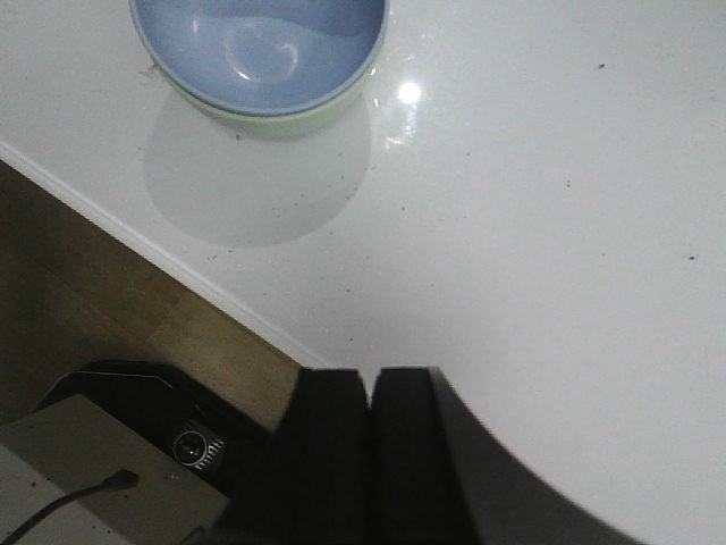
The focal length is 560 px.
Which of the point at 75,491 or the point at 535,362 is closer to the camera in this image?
the point at 535,362

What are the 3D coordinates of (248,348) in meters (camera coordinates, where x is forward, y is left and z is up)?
(1.097, 0.216, -0.174)

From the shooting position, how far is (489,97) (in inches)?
14.42

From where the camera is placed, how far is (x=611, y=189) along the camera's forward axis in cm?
35.0

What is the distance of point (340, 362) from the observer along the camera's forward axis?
0.316 m

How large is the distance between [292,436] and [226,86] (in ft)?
1.008

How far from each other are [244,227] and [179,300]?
843 millimetres

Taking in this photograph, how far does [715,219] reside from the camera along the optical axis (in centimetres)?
34.5

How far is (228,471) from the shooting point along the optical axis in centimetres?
90.6

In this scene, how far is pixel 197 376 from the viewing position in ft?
3.549

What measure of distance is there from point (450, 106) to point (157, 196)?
19.4cm

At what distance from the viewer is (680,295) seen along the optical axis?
332 mm

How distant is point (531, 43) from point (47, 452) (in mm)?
693

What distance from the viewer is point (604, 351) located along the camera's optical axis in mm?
322

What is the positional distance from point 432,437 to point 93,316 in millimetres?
1158

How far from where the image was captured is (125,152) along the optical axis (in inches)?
13.76

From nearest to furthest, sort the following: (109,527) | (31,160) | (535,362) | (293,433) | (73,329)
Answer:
1. (293,433)
2. (535,362)
3. (31,160)
4. (109,527)
5. (73,329)

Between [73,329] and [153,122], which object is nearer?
[153,122]

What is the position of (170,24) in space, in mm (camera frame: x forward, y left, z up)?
(322, 108, 134)

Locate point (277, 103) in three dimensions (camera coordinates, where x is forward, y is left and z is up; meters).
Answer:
(0.345, 0.051, 0.096)

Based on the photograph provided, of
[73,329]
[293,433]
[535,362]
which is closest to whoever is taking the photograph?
[293,433]

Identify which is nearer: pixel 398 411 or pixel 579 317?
pixel 398 411

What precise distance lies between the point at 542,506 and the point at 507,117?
324 mm
